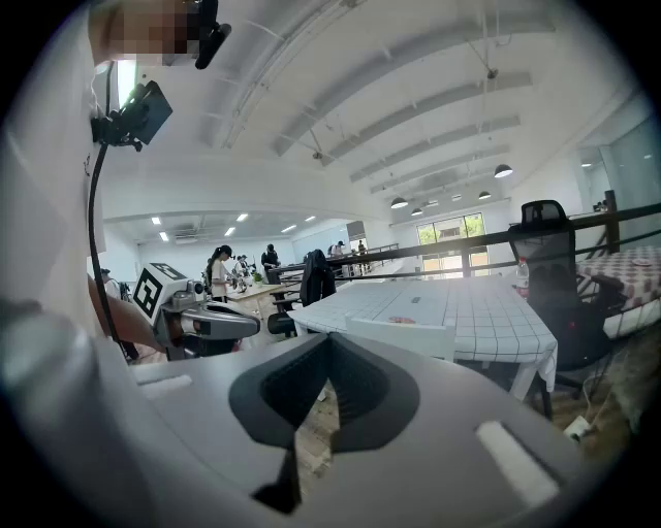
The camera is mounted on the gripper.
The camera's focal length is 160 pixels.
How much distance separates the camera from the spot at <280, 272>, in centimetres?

Maybe 279.5 cm.

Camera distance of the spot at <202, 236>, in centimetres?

Somewhere near 429.1 cm.

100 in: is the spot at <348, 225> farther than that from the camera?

Yep

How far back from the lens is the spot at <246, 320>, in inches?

The camera is 7.1 in from the spot at <246, 320>.

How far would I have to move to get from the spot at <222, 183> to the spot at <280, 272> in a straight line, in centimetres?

Roughly 194.8 cm in a straight line.

